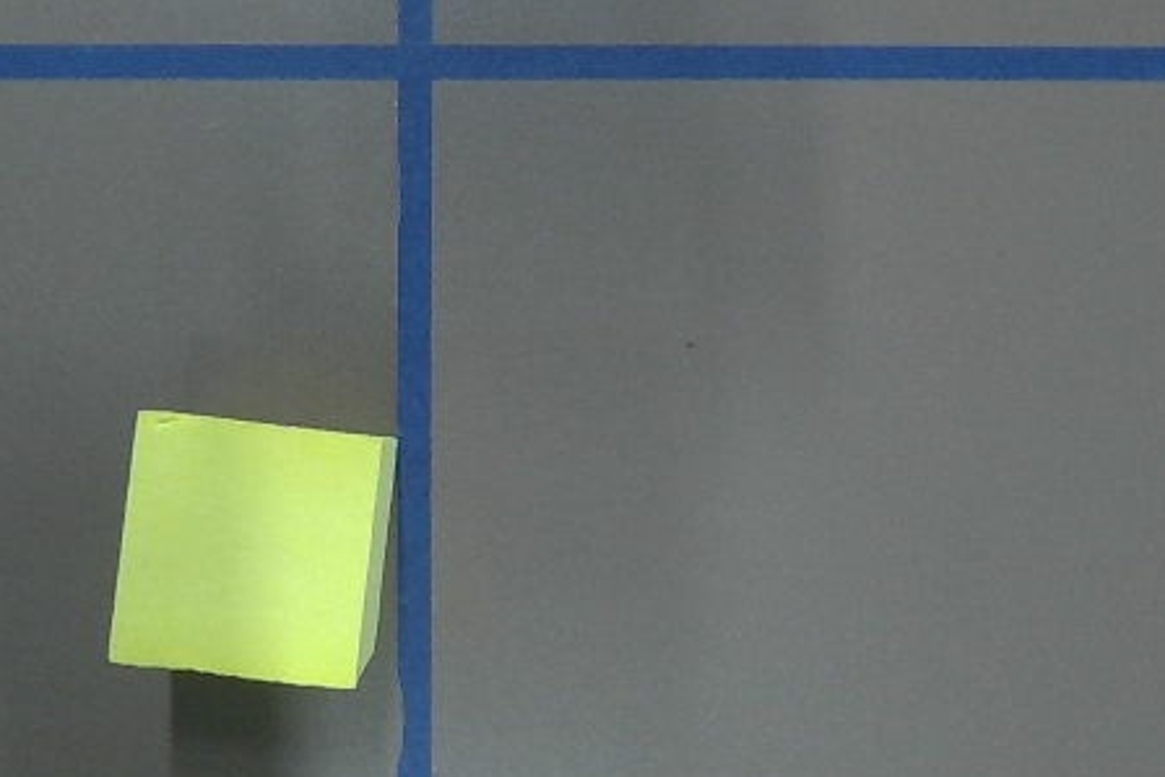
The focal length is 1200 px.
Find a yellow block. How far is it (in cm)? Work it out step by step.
Location: (258, 523)
Edge pixels: (238, 674), (267, 424)
Span in the image = √((267 − 238)² + (674 − 424)²) = 252 px
Real span ≈ 6.1 cm
Distance = focal length × real span ÷ span in the image = 1200 × 6.1 ÷ 252 = 29.0 cm
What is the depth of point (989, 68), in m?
0.356
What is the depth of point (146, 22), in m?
0.353
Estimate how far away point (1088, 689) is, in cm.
35.5
